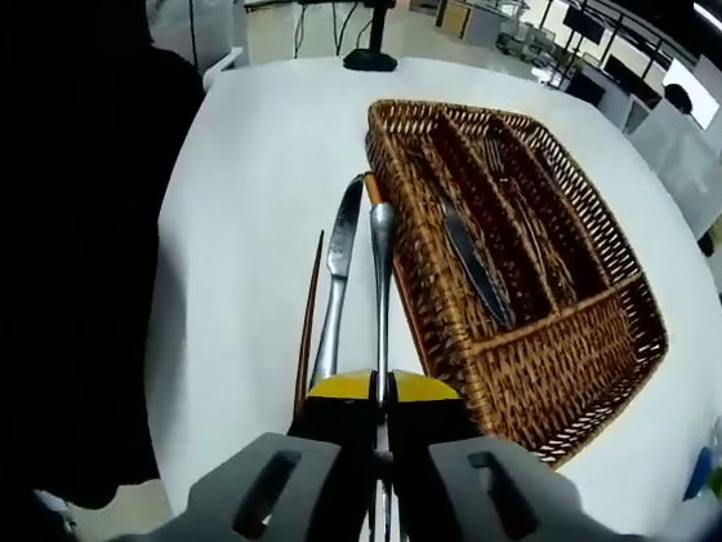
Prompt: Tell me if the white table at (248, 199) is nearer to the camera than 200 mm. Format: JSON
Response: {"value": false}

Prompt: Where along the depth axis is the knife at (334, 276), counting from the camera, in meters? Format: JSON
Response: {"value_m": 0.213}

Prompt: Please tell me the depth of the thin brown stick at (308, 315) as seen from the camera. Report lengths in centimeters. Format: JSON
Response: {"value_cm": 19.6}

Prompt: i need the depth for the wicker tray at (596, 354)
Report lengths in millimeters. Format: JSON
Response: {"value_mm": 182}

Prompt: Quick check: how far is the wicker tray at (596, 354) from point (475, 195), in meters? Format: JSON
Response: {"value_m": 0.204}

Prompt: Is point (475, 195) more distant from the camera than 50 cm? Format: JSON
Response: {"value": false}

